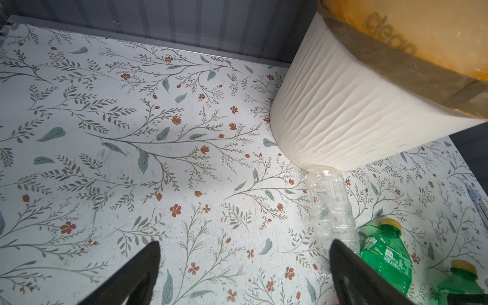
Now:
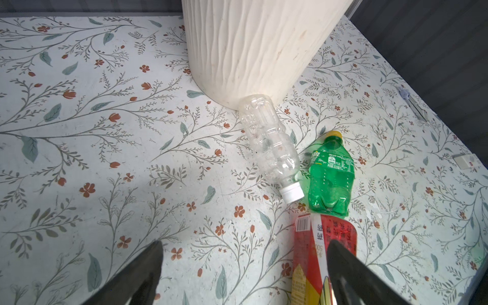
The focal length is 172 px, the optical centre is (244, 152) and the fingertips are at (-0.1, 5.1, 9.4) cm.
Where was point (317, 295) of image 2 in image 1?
out of view
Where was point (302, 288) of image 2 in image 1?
out of view
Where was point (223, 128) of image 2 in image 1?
[288, 184]
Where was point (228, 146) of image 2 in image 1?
[289, 203]
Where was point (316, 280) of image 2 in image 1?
out of view
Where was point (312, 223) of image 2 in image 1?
out of view
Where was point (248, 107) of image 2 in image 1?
[319, 175]
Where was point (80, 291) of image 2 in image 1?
[156, 301]
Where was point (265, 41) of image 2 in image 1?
[364, 140]
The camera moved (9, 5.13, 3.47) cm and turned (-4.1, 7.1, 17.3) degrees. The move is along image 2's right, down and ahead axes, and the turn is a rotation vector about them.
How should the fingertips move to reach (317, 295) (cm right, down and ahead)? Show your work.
In image 1: out of view, so can't triangulate
Estimated depth ~ 17.9 cm
Right of the camera ~ 7.6 cm
Down from the camera ~ 14.0 cm
From the fingertips = (right, down, depth) - fingertips = (7.6, 14.0, 17.9) - (-0.1, 5.1, 9.4) = (7.7, 8.9, 8.5) cm
Between the fingers? no
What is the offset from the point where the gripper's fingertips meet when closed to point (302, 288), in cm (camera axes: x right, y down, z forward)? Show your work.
In image 1: out of view, so can't triangulate
Estimated depth ~ 19.2 cm
Right of the camera ~ 6.5 cm
Down from the camera ~ 14.3 cm
From the fingertips = (right, down, depth) - fingertips = (6.5, 14.3, 19.2) - (-0.1, 5.1, 9.4) = (6.6, 9.2, 9.8) cm
Between the fingers? no
